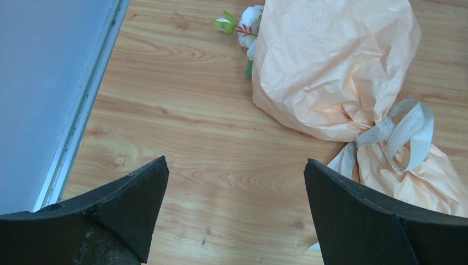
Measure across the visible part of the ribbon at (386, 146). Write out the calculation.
True size ≈ 7.0 cm
Edge pixels: (371, 128), (406, 171)
Size in the image = sqrt((406 - 371)^2 + (171 - 128)^2) = 55 px
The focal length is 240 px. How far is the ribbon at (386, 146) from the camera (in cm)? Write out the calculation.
Distance from the camera = focal length * true size / size in the image = 240 * 7.0 / 55 = 30.5 cm
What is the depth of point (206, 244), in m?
0.335
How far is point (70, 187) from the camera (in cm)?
34.5
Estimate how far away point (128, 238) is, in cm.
9.5
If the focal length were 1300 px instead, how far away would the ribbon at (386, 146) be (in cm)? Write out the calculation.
Distance from the camera = focal length * true size / size in the image = 1300 * 7.0 / 55 = 165.5 cm
